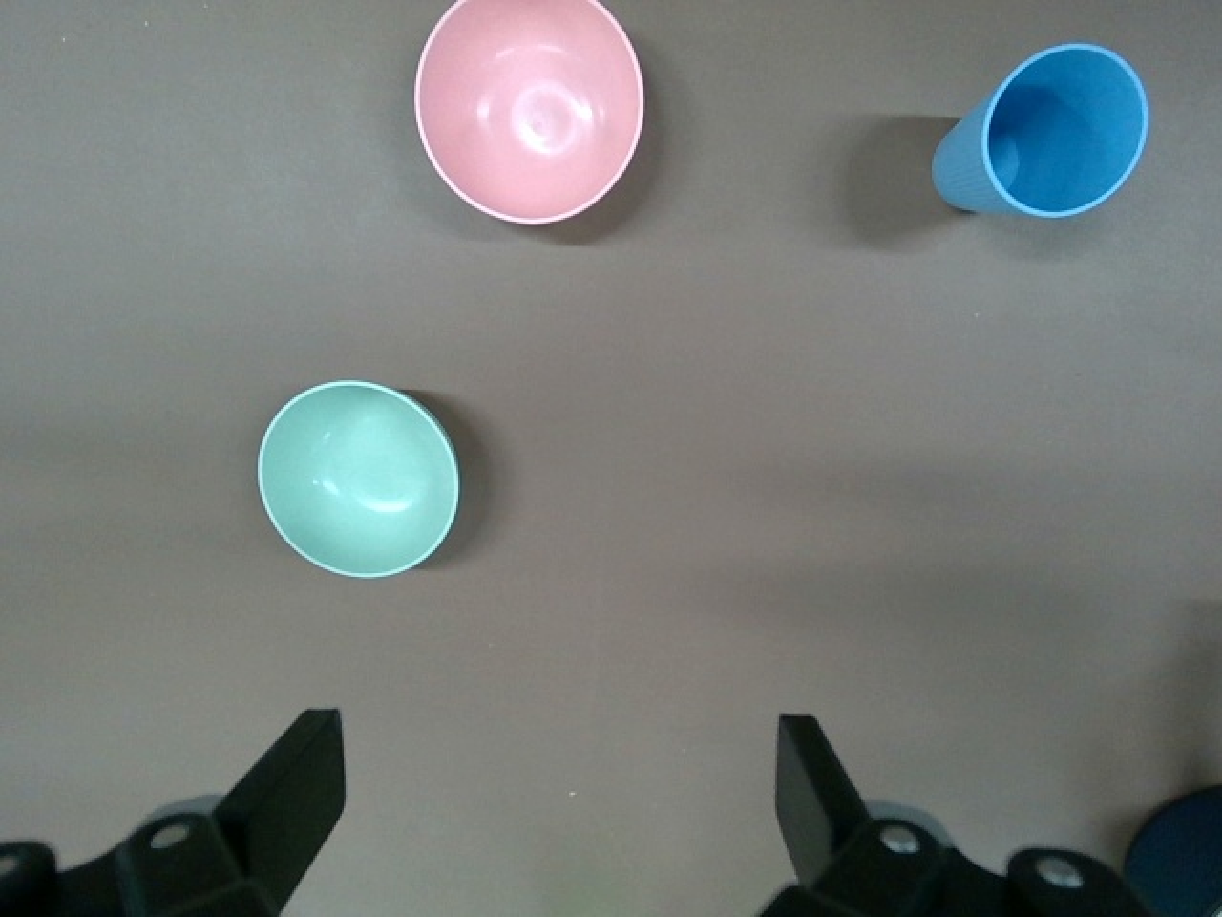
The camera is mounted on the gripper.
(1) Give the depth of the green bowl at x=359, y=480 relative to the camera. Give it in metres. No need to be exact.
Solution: Looks like 0.54 metres.
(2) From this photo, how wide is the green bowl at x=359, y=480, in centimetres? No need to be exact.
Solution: About 13 centimetres.
